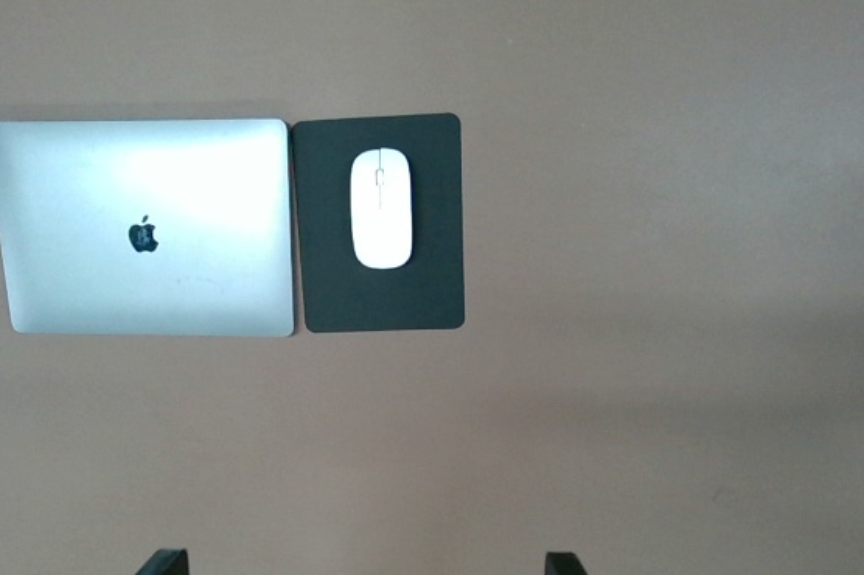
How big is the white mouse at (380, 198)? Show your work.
True size ≈ 11.3 cm
Endpoints: (379, 150), (383, 268)
Size in pixels = √((383 - 379)² + (268 - 150)²) = 118 px
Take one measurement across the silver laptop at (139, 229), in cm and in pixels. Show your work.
True size ≈ 21.1 cm
Endpoints: (138, 122), (141, 333)
Size in pixels = √((141 - 138)² + (333 - 122)²) = 211 px
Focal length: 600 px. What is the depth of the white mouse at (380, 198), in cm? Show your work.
Distance from the camera = focal length × true size / size in pixels = 600 × 11.3 / 118 = 57.5 cm
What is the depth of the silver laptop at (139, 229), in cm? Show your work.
Distance from the camera = focal length × true size / size in pixels = 600 × 21.1 / 211 = 60.0 cm
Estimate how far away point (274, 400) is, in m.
0.644
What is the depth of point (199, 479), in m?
0.669
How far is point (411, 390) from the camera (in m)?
0.634
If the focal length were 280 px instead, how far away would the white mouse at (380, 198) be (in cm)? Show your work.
Distance from the camera = focal length × true size / size in pixels = 280 × 11.3 / 118 = 26.8 cm
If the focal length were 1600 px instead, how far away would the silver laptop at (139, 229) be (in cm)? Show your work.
Distance from the camera = focal length × true size / size in pixels = 1600 × 21.1 / 211 = 160.0 cm
